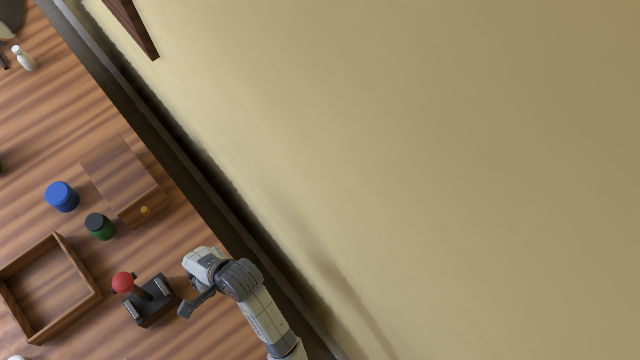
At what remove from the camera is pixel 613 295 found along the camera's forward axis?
1.089 feet

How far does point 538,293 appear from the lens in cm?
41.5

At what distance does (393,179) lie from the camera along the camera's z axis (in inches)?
20.34

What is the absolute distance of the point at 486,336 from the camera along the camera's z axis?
1.919ft

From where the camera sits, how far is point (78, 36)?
294.3cm

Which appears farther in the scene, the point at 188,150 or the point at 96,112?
the point at 188,150

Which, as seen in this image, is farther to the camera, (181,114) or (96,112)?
(96,112)

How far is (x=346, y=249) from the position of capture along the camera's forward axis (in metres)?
0.904

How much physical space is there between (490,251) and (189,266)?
794mm

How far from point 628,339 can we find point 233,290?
0.729 m

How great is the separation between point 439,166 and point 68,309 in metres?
1.413

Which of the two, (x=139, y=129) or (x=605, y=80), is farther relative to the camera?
(x=139, y=129)

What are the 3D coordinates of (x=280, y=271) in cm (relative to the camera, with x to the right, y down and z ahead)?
(-15.9, 36.9, 235.9)

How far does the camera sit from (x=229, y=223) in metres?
2.546

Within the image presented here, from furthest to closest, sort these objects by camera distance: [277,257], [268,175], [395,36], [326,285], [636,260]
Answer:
[277,257] → [326,285] → [268,175] → [395,36] → [636,260]

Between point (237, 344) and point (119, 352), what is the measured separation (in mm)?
307

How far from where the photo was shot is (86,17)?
7.611 feet

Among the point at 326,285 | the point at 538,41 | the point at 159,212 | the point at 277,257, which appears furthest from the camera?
the point at 277,257

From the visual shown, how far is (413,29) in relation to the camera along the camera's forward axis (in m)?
0.328

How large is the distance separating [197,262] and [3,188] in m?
0.907

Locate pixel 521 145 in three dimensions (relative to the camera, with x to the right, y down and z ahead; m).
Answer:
(0.107, -0.018, 0.312)

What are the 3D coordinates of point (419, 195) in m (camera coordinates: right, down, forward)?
(0.083, 0.013, 0.488)

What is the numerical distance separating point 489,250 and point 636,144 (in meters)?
0.210
